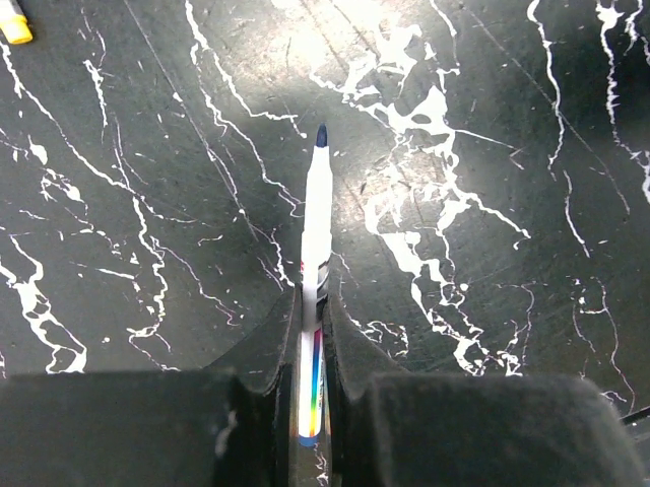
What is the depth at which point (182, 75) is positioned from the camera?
174 mm

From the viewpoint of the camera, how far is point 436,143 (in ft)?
0.629

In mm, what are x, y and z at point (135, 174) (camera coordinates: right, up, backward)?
(-86, 34, -187)

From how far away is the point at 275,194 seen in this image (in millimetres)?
195

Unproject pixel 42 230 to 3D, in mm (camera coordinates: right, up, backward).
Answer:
(-136, 7, -194)

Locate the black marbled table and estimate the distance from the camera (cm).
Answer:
(508,122), 19.1 cm

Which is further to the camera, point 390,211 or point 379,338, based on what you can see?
point 379,338

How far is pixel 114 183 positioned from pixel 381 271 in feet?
0.459

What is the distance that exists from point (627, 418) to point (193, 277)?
0.293m

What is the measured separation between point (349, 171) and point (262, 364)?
0.132 m

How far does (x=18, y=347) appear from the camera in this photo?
0.215 m

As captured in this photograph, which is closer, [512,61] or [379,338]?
[512,61]

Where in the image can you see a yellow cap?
(15, 24)

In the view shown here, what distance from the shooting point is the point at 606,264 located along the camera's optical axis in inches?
8.70

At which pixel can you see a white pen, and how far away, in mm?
[317, 217], 132 mm

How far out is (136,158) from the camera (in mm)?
185

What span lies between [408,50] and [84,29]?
13.9 cm

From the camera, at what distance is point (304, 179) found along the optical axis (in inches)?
7.62

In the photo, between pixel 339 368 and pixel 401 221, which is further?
pixel 401 221

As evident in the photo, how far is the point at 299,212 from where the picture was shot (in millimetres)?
199
